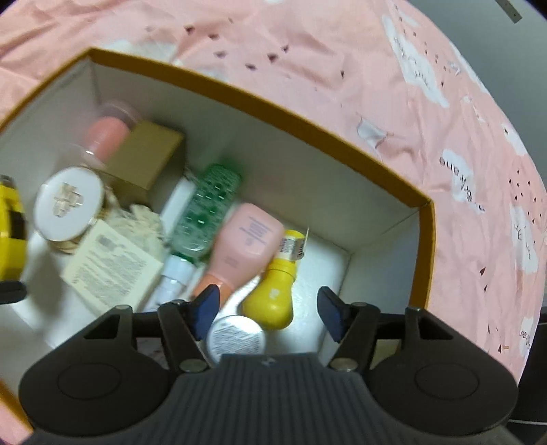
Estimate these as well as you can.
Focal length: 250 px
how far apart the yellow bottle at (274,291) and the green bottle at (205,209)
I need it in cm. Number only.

7.6

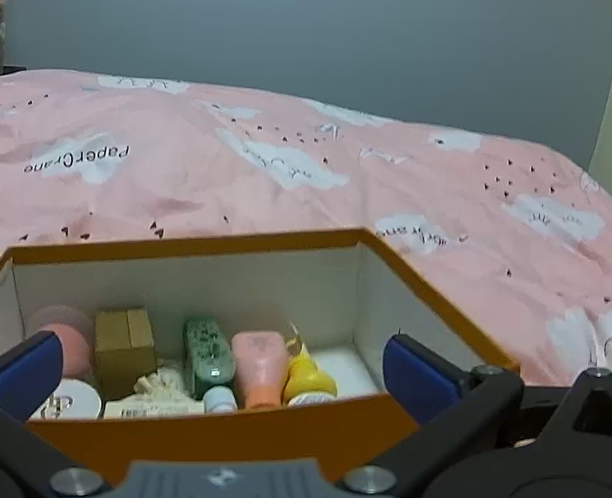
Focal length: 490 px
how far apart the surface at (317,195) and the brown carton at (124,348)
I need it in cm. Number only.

49.4

